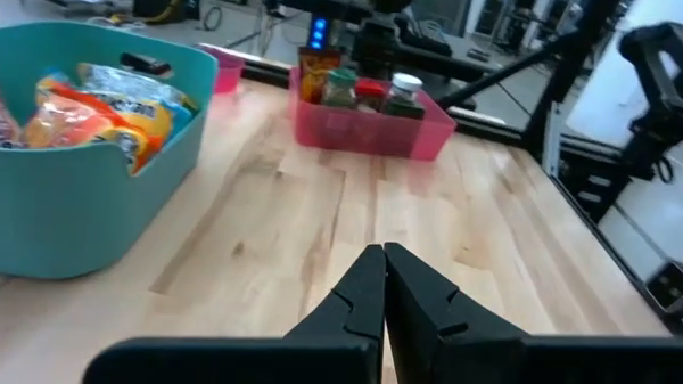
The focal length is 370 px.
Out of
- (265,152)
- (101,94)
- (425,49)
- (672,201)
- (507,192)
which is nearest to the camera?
(101,94)

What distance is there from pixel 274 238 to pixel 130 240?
0.124m

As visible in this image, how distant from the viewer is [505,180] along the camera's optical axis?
600 mm

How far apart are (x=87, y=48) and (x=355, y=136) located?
1.121 feet

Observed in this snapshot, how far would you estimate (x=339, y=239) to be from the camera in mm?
383

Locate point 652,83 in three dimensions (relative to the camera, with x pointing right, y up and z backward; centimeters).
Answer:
(62.3, 21.6, -71.8)

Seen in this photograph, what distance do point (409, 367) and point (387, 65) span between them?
2.221 feet

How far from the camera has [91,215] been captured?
246 mm

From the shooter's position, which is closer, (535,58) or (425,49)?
(535,58)

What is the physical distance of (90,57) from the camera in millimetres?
411

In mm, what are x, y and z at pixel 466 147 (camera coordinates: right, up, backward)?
(235, 83, -689)

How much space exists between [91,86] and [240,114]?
9.45 inches

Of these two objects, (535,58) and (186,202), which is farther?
(535,58)

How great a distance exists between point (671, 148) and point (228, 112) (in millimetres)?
874

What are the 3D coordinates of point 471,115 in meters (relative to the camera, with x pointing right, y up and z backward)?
(0.288, 0.168, -0.806)

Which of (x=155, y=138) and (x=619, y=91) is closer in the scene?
(x=155, y=138)

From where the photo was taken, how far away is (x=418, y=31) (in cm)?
120.6

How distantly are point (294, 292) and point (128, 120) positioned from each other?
214 millimetres

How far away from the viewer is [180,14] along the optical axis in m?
4.332

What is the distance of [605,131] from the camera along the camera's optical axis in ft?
12.692

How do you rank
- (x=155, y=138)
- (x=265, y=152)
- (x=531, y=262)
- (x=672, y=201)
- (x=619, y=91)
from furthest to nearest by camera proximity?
(x=619, y=91) > (x=672, y=201) > (x=265, y=152) > (x=531, y=262) > (x=155, y=138)

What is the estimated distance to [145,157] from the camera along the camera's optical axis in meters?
0.302

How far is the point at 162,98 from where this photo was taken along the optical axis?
15.63 inches
